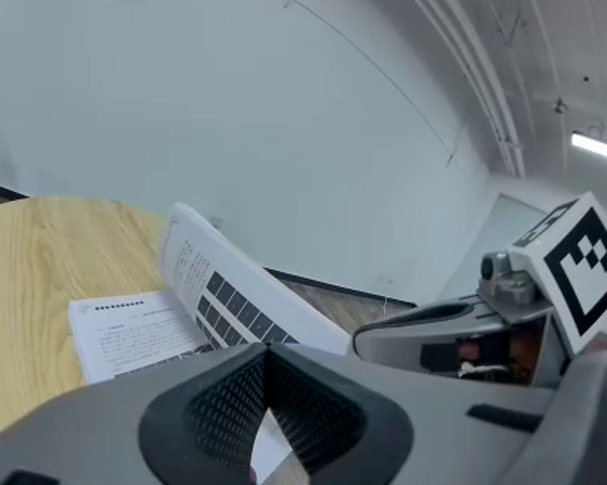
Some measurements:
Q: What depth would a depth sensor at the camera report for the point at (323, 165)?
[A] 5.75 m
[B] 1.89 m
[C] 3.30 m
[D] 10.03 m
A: [B]
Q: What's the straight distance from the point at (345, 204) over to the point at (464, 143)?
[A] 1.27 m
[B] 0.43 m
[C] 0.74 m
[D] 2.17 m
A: [D]
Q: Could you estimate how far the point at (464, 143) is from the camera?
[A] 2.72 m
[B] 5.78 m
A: [A]
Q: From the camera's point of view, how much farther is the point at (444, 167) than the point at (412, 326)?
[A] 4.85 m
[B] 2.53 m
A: [B]
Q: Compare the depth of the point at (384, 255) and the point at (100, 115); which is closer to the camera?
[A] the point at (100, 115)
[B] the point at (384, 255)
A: [A]
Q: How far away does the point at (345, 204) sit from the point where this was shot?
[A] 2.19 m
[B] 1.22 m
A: [A]
